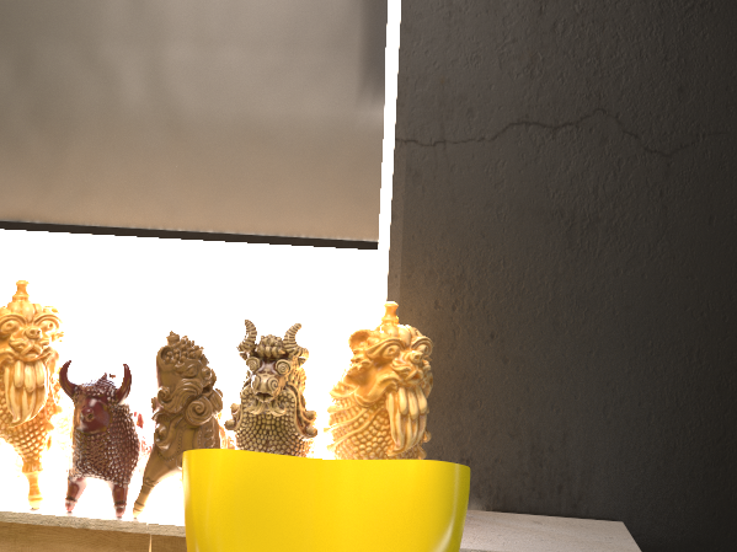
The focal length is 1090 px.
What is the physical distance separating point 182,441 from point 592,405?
1.27 m

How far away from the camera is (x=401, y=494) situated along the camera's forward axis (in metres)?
2.43

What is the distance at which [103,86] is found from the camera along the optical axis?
371 centimetres

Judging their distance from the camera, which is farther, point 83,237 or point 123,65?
point 83,237

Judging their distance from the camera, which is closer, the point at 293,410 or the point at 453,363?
the point at 293,410

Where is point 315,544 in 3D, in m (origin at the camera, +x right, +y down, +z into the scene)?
(-0.12, 0.58, 2.45)

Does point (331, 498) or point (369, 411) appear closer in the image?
point (331, 498)

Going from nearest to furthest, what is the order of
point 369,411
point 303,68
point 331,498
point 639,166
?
point 331,498 → point 369,411 → point 639,166 → point 303,68

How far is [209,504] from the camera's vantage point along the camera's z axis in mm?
2404

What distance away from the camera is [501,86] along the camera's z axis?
342 cm

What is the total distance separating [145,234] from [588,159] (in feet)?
4.94

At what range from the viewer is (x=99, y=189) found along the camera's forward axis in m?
3.73

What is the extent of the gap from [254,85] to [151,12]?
445mm

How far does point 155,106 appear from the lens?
370cm

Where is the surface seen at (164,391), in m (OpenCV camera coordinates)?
(-0.57, 0.32, 3.07)

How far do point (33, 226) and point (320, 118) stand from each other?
3.51 feet

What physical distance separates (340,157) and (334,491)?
147 centimetres

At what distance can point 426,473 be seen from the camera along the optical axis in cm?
244

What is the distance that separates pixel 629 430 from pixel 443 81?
1.22 meters

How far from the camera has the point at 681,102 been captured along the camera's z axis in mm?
3394

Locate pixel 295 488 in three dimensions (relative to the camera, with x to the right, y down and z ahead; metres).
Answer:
(-0.16, 0.47, 2.47)

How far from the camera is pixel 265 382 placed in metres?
3.04

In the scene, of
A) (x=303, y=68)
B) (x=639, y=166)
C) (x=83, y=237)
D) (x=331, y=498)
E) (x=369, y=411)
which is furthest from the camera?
(x=83, y=237)
